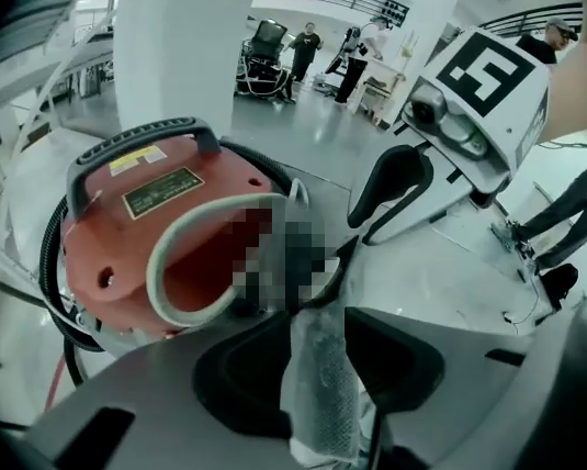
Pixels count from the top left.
The z-distance from the camera to the spot at (363, 133) is 100 cm.
The distance between the lens and the spot at (313, 150) is 56 cm.
The estimated depth of the spot at (404, 213) from the camera is 12 cm.
